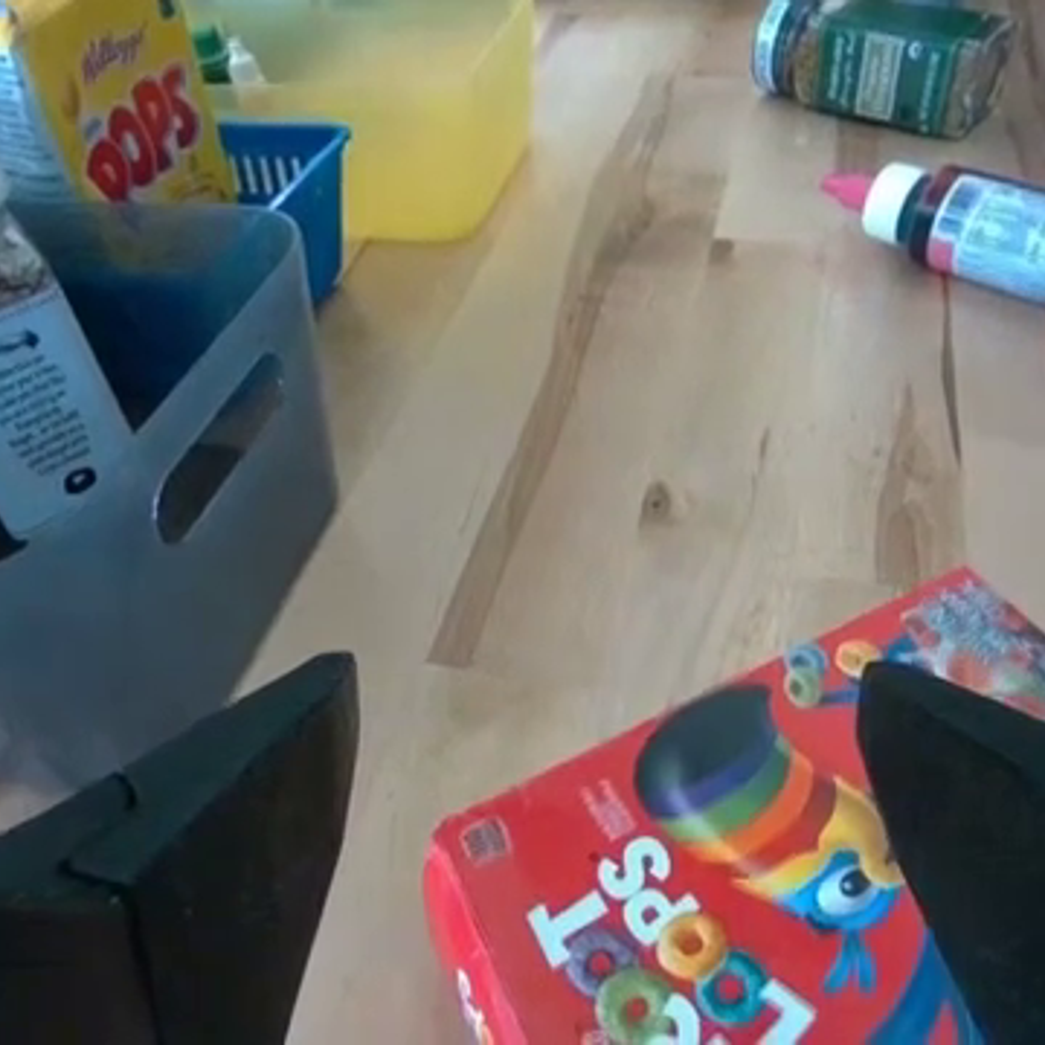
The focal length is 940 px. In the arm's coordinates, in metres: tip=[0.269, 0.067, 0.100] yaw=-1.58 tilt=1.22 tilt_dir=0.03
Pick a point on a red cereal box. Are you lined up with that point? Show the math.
Red cereal box: at (750, 869)
Where the gripper would land, going straight down: (626, 940)
Error right in the picture ~ 0.021 m
Error up in the picture ~ 0.009 m
Picture right, in the arm's axes = (cos(yaw), sin(yaw)) = (cos(-1.58), sin(-1.58)) = (-0.009, -1.000)
Picture up, in the arm's axes = (-sin(yaw), cos(yaw)) = (1.000, -0.009)
Move = error right * picture right + error up * picture up = 0.021 * (-0.009, -1.000) + 0.009 * (1.000, -0.009) = (0.009, -0.021) m
Goal = tip + move = (0.269, 0.067) + (0.009, -0.021) = (0.278, 0.046) m
Length of the move = sqrt(0.009**2 + (-0.021)**2) = 0.023 m
Lined up (within 0.02 m)? 0.023 >= 0.02, so no
